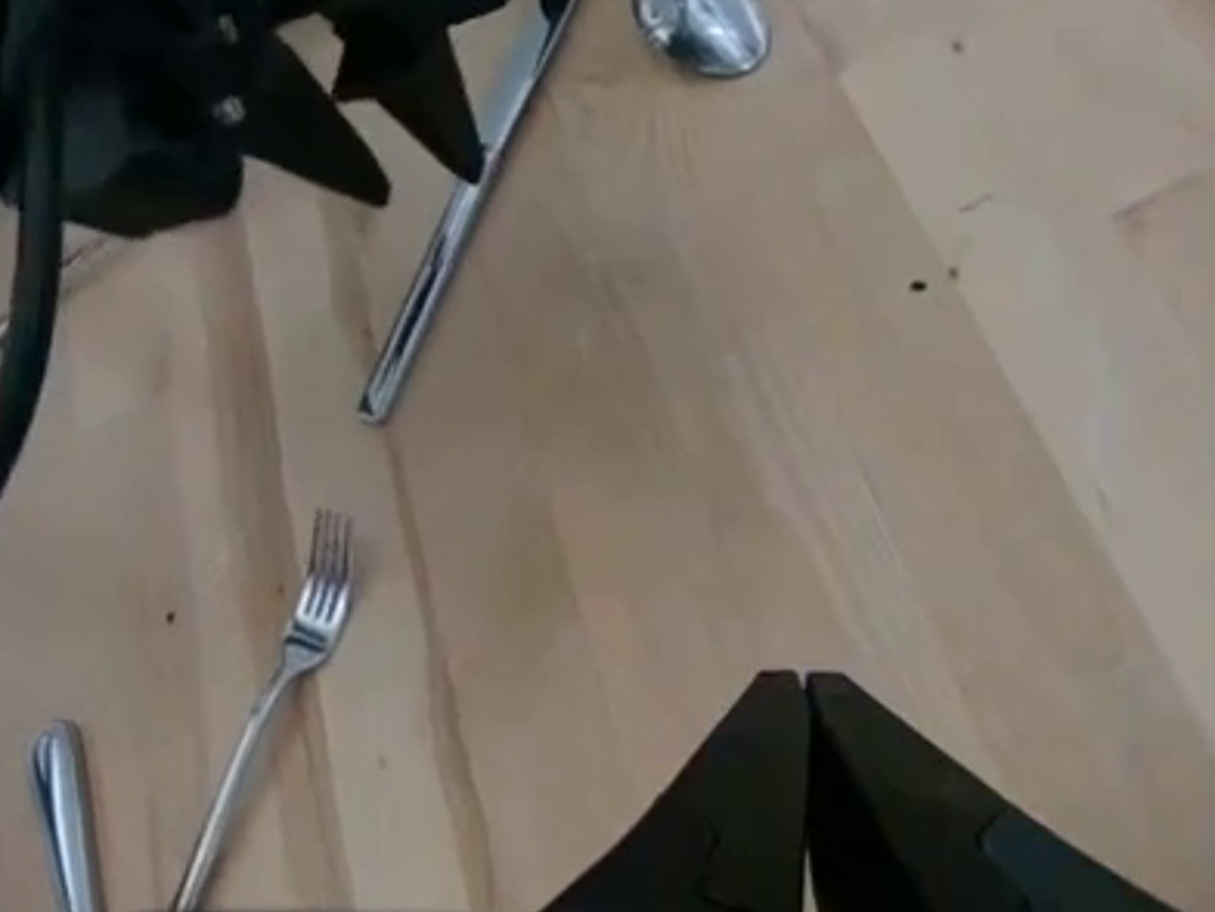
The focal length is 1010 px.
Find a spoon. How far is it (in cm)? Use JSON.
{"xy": [698, 17], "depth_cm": 35.2}
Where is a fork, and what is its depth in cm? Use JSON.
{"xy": [320, 609], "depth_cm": 33.4}
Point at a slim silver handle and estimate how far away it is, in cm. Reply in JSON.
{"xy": [60, 746], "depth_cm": 35.3}
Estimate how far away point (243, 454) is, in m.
0.374
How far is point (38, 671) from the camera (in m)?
0.375
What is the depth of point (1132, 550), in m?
0.252
